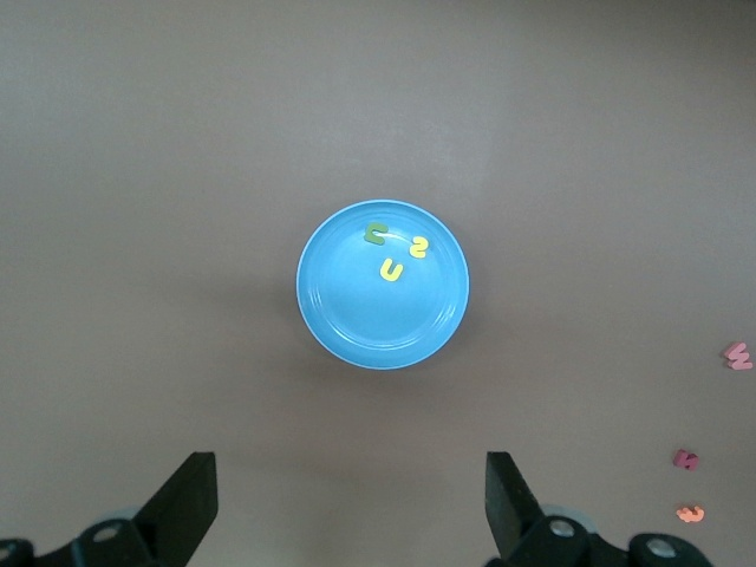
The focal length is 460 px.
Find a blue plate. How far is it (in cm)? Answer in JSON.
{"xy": [382, 274], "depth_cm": 54.1}
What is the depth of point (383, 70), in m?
0.510
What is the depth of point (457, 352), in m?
0.565
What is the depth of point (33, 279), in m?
0.551
